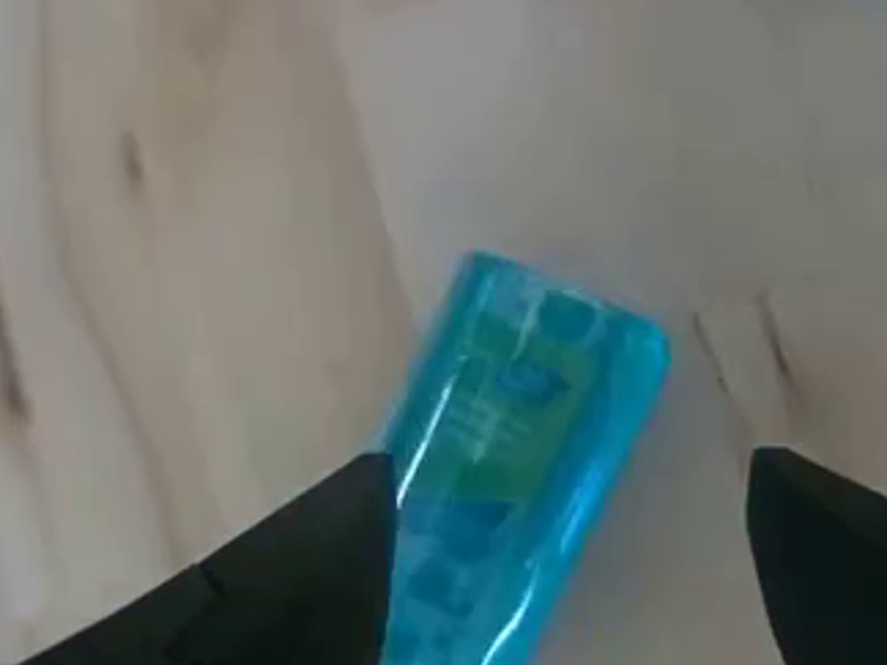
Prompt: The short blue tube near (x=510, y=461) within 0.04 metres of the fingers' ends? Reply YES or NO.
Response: YES

